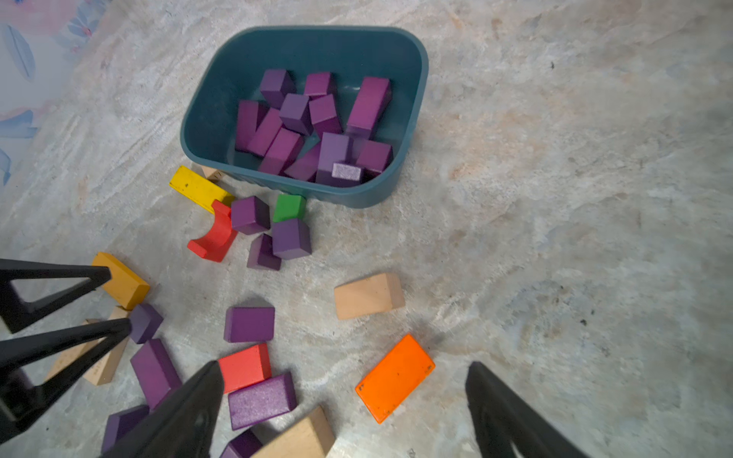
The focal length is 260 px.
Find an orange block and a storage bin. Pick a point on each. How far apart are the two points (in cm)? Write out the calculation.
Orange block: pixel (395, 378), depth: about 20.9 cm
Storage bin: pixel (300, 37), depth: about 27.5 cm
Offset across the image: about 31.6 cm
Depth offset = 27.5 - 20.9 = 6.6 cm
Straight-line distance = sqrt(offset across the image^2 + depth offset^2) = sqrt(31.6^2 + 6.6^2) = 32.3 cm
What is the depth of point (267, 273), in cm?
29.2
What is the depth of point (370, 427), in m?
0.227
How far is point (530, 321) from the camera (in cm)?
22.0
